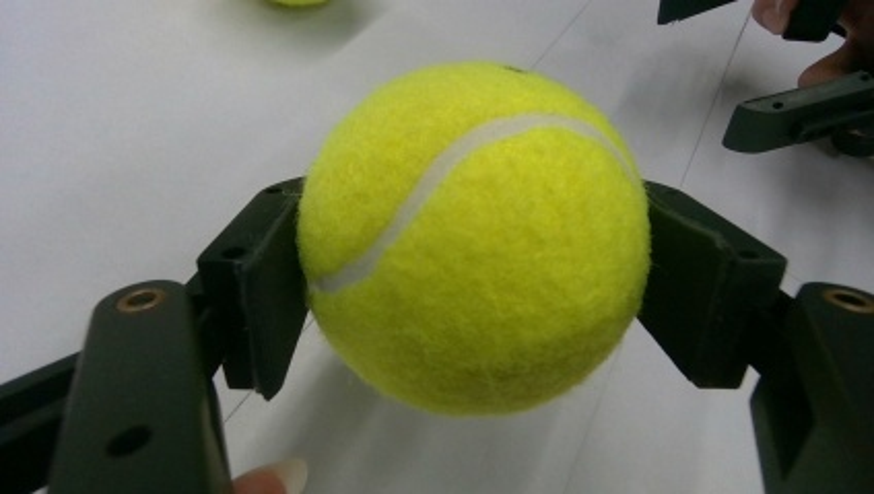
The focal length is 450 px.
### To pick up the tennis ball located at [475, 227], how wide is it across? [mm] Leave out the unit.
63

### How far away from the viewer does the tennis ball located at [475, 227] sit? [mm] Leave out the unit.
66

